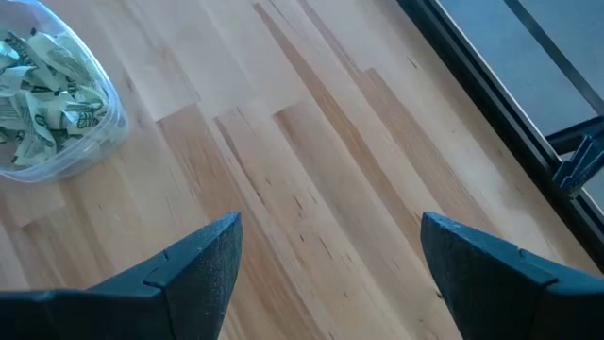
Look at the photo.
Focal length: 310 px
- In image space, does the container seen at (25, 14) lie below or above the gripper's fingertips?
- Above
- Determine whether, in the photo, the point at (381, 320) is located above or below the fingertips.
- Below
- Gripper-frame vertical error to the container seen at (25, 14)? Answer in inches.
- 3.2 inches up
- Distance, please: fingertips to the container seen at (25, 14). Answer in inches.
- Approx. 10.2 inches
